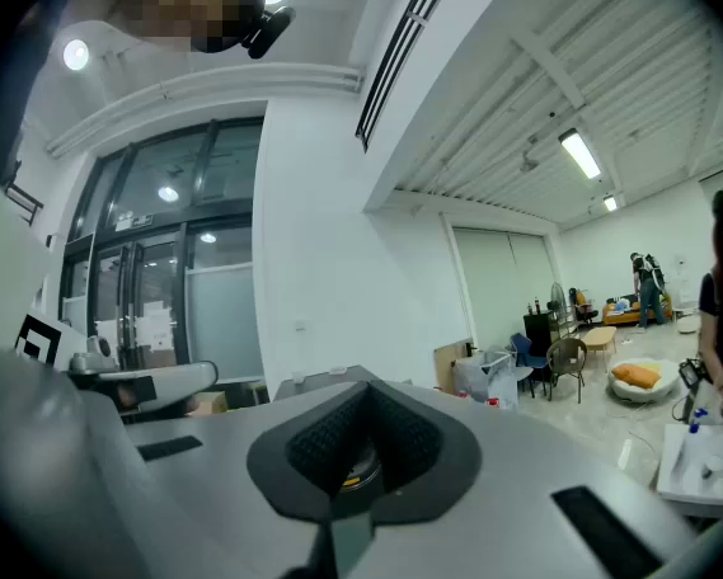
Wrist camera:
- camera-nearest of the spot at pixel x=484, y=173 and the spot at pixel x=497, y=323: spot at pixel x=484, y=173
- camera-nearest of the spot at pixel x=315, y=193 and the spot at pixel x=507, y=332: spot at pixel x=315, y=193
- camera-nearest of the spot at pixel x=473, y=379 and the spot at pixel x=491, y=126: spot at pixel x=491, y=126
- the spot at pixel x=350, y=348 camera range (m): 1.72
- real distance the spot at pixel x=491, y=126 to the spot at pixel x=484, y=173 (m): 0.75
